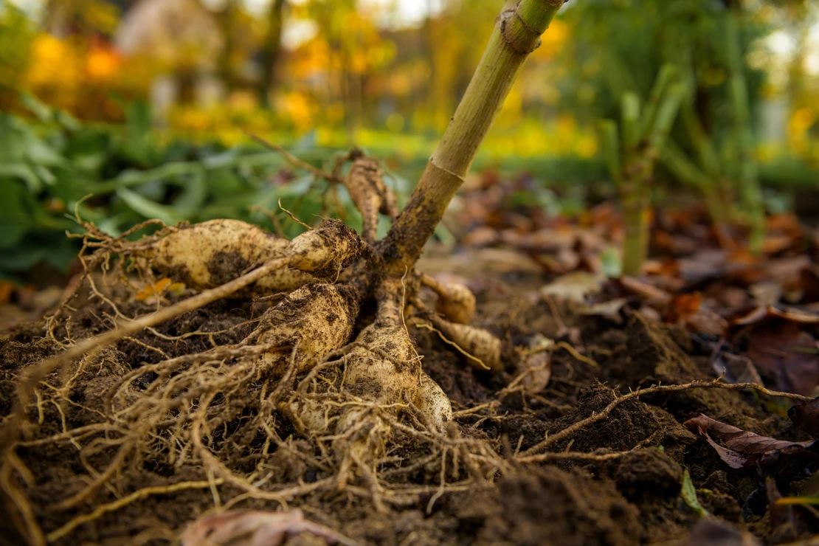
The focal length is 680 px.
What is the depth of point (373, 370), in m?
0.363
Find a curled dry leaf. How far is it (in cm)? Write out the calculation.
Location: (742, 443)
Endpoints: (683, 423), (817, 457)
Span in the image = sqrt((817 - 683)^2 + (457 - 423)^2) = 138 px
True span ≈ 7.3 cm
Depth = focal length * true span / span in the image = 680 * 7.3 / 138 = 36.0 cm
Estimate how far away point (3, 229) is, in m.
0.671
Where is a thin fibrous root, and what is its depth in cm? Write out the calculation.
Location: (653, 390)
Endpoints: (520, 454), (810, 398)
Span in the image = sqrt((810 - 520)^2 + (454 - 398)^2) = 295 px
True span ≈ 15.5 cm
Depth = focal length * true span / span in the image = 680 * 15.5 / 295 = 35.7 cm
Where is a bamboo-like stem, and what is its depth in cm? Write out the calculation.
Location: (744, 137)
Endpoints: (732, 9), (759, 251)
Span in the image = sqrt((759 - 732)^2 + (251 - 9)^2) = 244 px
True span ≈ 33.3 cm
Depth = focal length * true span / span in the image = 680 * 33.3 / 244 = 92.8 cm
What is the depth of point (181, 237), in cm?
42.4
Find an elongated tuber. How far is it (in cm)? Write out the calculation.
Location: (452, 299)
Endpoints: (422, 275), (473, 318)
Span in the image = sqrt((473 - 422)^2 + (318 - 275)^2) = 67 px
True span ≈ 4.6 cm
Depth = focal length * true span / span in the image = 680 * 4.6 / 67 = 46.7 cm
